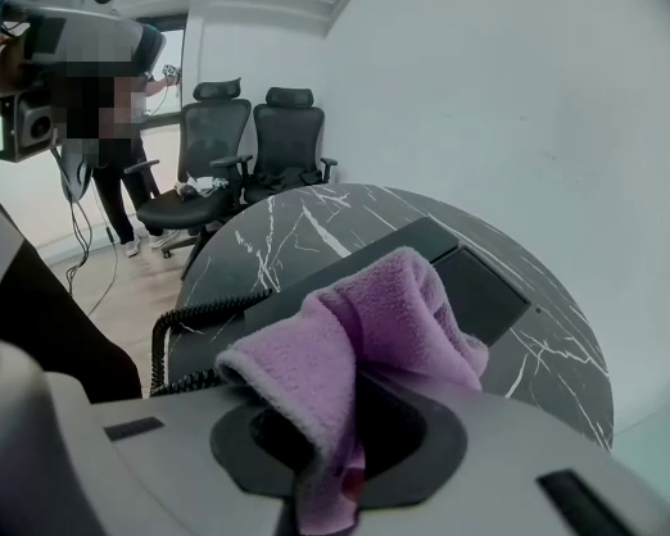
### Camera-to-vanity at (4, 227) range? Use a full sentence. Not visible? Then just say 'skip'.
skip

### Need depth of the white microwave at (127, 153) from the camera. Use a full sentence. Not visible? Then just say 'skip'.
skip

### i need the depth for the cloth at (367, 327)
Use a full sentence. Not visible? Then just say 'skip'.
The cloth at (367, 327) is at a depth of 9.7 cm.

